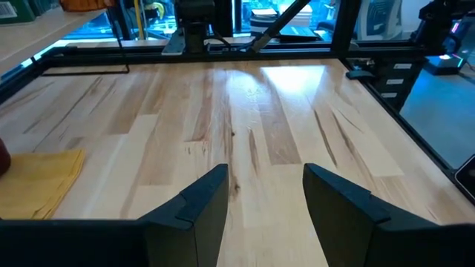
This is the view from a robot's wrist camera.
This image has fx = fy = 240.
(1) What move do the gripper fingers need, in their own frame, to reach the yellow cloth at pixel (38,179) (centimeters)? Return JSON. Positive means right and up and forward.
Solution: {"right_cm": -27.0, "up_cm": -10.2, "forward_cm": 17.2}
